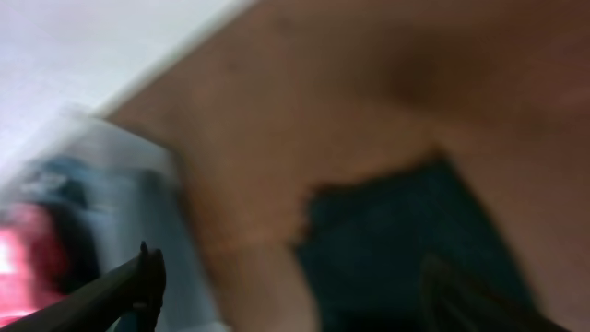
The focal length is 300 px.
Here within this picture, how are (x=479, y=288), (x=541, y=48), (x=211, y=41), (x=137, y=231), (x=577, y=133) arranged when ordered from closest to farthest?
(x=479, y=288) → (x=577, y=133) → (x=541, y=48) → (x=137, y=231) → (x=211, y=41)

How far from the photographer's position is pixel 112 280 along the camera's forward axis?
71 mm

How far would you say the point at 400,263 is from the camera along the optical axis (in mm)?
290

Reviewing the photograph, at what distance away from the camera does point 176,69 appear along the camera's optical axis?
19.66 inches

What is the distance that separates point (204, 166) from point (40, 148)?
1.421ft

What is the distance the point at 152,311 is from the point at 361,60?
0.335 meters

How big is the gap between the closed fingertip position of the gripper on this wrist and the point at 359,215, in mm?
234

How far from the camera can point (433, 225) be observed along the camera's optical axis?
0.930 feet

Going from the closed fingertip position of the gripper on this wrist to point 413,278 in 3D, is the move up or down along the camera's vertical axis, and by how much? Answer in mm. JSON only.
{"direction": "down", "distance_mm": 73}

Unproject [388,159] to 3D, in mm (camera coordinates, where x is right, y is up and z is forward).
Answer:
(101, 6, 315)

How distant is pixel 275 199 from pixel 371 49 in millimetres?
212

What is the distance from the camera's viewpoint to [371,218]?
0.311m

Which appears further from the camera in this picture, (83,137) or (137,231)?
(83,137)

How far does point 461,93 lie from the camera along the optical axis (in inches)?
11.64

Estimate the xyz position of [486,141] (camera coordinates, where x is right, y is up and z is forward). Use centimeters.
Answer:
(18.2, 2.2, 27.8)

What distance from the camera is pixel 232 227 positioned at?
386 mm

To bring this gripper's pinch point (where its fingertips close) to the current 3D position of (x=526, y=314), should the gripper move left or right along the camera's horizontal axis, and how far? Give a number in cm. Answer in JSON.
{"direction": "right", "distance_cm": 4.7}

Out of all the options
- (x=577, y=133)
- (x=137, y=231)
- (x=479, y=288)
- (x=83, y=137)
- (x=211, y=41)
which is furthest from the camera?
(x=211, y=41)

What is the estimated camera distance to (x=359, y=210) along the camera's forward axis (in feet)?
1.042

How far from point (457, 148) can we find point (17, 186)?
1.855 ft

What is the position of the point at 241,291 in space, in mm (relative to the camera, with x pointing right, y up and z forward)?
(-62, -154, 361)

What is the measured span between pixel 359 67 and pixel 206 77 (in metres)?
0.241

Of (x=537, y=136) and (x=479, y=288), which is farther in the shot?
(x=537, y=136)

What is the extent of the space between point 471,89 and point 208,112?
0.338 meters

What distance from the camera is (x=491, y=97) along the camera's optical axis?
283mm

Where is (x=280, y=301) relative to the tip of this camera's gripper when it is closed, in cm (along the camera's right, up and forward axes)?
(-1.3, -11.9, 24.2)
